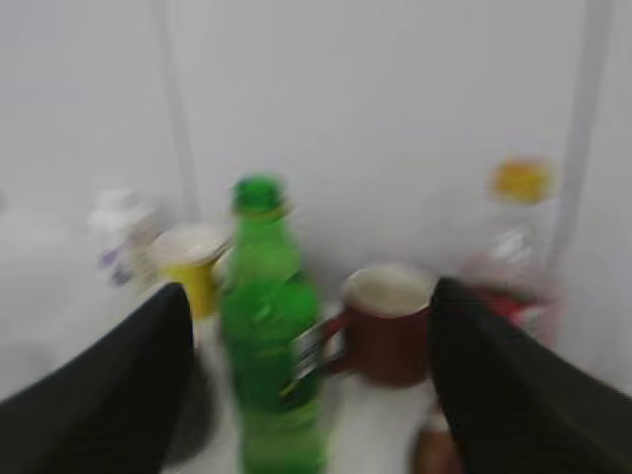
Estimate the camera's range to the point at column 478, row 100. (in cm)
39.8

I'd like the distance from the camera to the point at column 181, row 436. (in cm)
29.2

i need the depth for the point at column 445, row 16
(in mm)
384

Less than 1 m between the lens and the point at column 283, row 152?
yes

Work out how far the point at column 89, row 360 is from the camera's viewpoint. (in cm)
8.4

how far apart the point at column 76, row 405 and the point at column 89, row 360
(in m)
0.014

